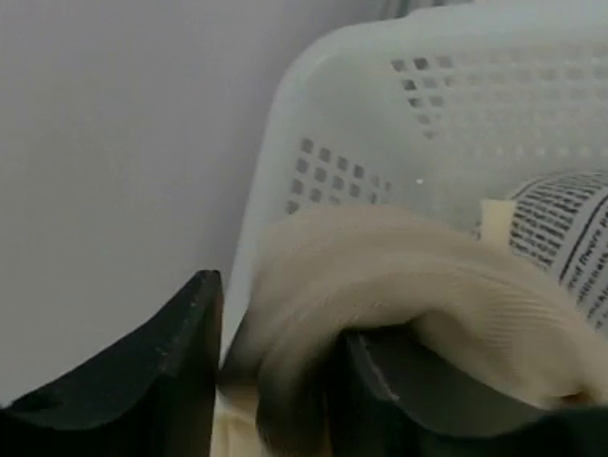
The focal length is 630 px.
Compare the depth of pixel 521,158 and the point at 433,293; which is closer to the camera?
The point at 433,293.

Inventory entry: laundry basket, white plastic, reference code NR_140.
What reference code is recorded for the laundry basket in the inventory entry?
The code is NR_140.

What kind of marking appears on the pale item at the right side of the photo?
It bears rows of dark, text-like print.

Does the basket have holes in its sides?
Yes, the sides of the basket have rows of small holes.

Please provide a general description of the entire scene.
A white perforated plastic basket stands against a plain grey surface, and dark gripper fingers reach in from the bottom of the view. A blurred beige item that appears to be fabric is bunched at the gripper and extends across the basket. An item with dark, text-like markings is partly visible at the right.

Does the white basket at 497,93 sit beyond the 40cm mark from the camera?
No.

